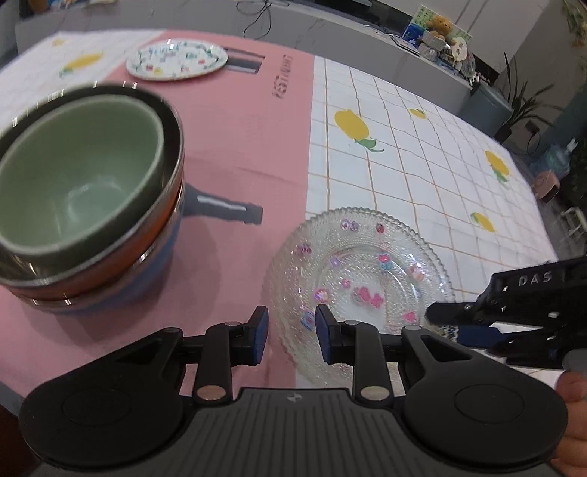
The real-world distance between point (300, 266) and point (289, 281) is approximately 1.3 centimeters.
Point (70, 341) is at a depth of 13.0 centimeters.
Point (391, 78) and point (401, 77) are 5.8 centimeters apart.
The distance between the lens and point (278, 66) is 36.8 centimeters.
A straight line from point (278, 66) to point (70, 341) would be 42.5 centimeters long.
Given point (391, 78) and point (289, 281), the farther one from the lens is point (391, 78).
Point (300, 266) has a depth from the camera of 19.4 centimeters.
